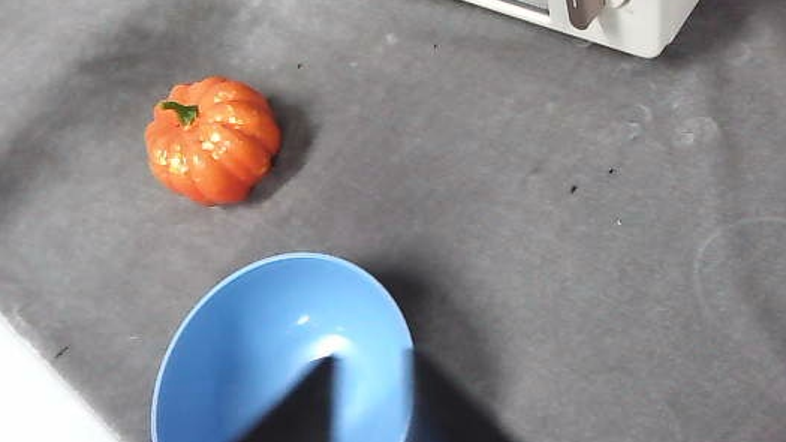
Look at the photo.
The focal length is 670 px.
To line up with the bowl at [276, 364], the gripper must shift left.
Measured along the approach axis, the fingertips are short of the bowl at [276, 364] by 21.6 cm.
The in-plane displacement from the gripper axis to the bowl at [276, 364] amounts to 5.3 cm left and 14.4 cm down.
